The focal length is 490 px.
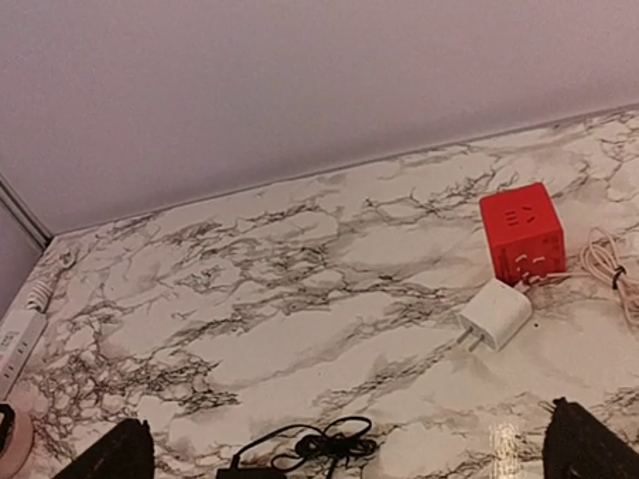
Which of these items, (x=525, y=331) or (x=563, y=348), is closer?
(x=563, y=348)

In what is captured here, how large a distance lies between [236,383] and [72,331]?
30.9 cm

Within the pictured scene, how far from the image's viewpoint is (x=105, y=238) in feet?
2.473

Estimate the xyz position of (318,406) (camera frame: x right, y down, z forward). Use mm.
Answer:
(-1, 138, 388)

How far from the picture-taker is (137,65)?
0.589 meters

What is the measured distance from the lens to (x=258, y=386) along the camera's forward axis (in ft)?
1.399

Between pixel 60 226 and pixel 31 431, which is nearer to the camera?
pixel 31 431

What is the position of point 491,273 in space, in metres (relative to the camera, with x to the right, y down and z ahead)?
(0.150, 0.031, 0.409)

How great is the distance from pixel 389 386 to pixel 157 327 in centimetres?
29.5

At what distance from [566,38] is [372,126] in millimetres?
259

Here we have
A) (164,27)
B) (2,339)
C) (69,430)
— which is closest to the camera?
(69,430)

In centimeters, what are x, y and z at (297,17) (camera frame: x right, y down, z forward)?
(-2.6, -24.9, 51.0)

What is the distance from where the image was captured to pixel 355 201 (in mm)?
562

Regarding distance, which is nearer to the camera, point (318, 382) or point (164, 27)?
point (318, 382)

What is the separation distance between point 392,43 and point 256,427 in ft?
1.375

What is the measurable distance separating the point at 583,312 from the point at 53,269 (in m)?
0.785

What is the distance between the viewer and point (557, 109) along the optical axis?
522 mm

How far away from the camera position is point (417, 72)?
0.531 meters

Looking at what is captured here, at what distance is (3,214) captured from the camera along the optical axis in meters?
0.832

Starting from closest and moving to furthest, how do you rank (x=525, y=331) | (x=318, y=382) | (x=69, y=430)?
(x=525, y=331), (x=318, y=382), (x=69, y=430)

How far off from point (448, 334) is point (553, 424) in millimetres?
299

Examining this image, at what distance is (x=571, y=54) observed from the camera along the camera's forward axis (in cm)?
47.0

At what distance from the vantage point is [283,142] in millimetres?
636
